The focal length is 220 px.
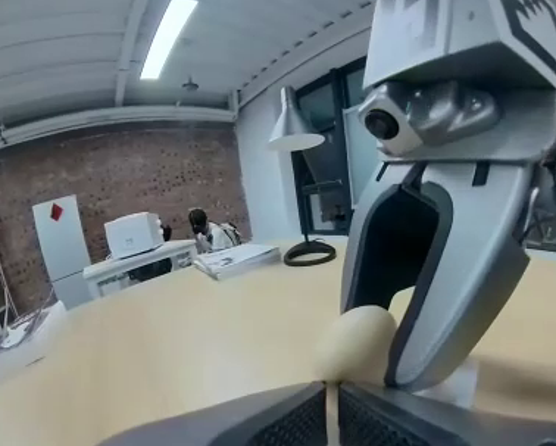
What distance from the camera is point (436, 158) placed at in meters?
0.103

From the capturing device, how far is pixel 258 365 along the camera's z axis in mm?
205

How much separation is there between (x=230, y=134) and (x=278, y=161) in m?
1.374

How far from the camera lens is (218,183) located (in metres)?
4.009

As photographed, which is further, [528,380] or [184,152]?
[184,152]

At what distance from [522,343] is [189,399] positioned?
349 millimetres

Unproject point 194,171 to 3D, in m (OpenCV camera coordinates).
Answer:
(-1.375, -0.865, 3.773)

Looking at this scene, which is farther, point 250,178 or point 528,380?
point 250,178

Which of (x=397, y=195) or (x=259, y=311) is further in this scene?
(x=259, y=311)

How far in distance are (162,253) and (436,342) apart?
1.706m

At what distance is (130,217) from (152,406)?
1.581m

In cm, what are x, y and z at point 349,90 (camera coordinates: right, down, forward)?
(84.4, -178.5, 271.7)

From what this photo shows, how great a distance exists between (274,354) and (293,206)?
10.833 feet

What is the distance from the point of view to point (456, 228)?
0.088 m

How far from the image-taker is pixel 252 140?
3.830 metres

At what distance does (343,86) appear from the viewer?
8.910 ft

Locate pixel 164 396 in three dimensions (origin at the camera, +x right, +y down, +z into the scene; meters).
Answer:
(-0.126, 0.165, 0.178)

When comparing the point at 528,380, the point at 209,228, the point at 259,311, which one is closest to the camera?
the point at 528,380

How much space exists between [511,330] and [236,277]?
1.772ft

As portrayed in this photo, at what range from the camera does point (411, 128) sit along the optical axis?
11.0 cm

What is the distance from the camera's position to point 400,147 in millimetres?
120

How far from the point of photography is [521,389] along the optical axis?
75 mm

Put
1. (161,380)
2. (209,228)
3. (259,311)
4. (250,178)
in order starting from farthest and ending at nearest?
1. (250,178)
2. (209,228)
3. (259,311)
4. (161,380)
